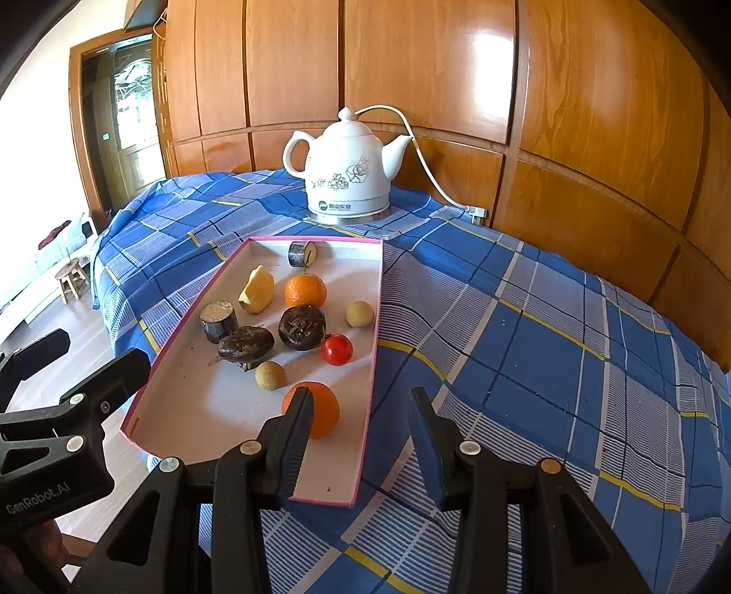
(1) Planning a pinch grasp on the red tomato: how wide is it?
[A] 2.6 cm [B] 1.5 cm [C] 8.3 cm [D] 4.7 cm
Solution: A
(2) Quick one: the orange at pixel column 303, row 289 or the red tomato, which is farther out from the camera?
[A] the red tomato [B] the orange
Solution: B
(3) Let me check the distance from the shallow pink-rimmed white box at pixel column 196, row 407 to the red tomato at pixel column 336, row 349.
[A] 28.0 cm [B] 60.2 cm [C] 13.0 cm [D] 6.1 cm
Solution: C
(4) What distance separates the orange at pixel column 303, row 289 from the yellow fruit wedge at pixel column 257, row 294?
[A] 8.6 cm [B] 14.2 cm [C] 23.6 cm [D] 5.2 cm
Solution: D
